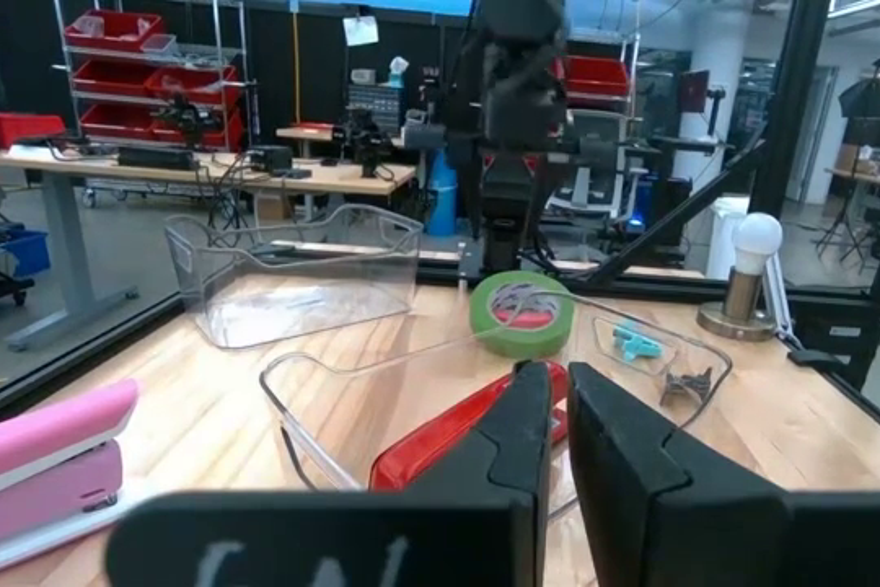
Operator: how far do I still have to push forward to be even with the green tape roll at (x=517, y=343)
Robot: Estimated 15.8 in.
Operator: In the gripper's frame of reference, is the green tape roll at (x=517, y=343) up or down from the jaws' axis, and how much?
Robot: It's 6.8 in down in the gripper's frame.
